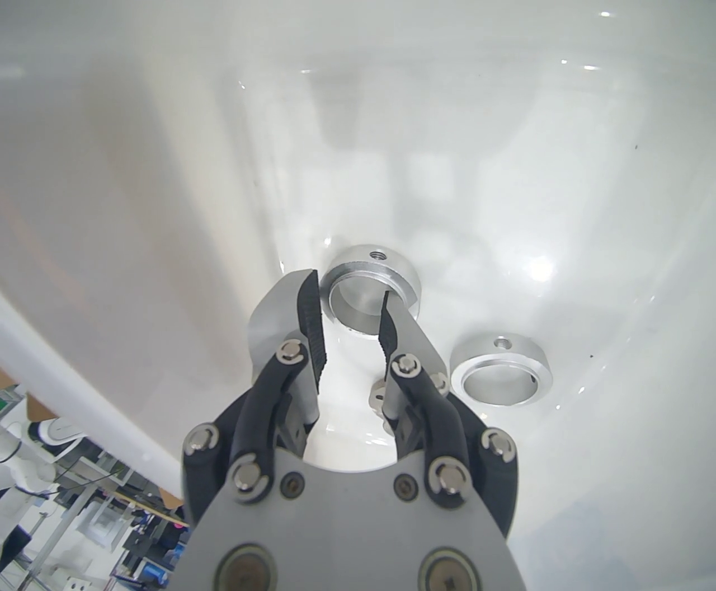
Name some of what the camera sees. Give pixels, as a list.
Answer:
- small bolt (377, 397)

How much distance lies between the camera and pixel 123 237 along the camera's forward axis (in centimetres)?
15.7

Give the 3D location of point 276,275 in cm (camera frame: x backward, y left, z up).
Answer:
(-15.0, 4.1, 1.3)

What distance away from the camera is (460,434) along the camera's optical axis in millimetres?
69

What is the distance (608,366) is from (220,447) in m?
0.179

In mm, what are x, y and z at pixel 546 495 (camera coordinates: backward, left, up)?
(-226, -179, -178)

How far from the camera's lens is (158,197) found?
0.428ft

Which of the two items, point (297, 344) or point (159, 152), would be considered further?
point (159, 152)

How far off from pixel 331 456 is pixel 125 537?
15.352 feet

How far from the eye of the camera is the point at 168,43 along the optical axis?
0.300ft

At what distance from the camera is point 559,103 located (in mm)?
76

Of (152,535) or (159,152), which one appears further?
(152,535)

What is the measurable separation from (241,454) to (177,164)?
13.0 cm

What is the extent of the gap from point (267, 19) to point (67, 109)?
11.4cm

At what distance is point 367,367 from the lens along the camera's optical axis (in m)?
0.183

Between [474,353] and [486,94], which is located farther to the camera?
[474,353]

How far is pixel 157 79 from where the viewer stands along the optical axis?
100mm

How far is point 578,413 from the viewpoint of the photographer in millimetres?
156
